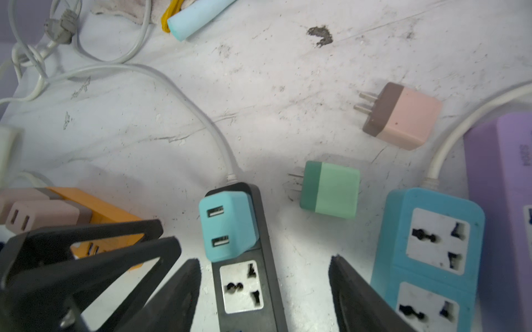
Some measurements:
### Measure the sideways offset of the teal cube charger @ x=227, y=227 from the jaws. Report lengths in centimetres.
left 2.2 cm

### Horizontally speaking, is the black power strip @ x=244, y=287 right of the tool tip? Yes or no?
no

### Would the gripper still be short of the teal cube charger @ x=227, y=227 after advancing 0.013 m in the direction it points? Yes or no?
yes

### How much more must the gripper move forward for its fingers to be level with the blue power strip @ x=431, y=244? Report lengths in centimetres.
2.9 cm

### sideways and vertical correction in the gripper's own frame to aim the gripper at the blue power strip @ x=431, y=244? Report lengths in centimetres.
right 11.9 cm and down 2.0 cm

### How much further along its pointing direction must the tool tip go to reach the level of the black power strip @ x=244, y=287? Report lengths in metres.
0.033 m

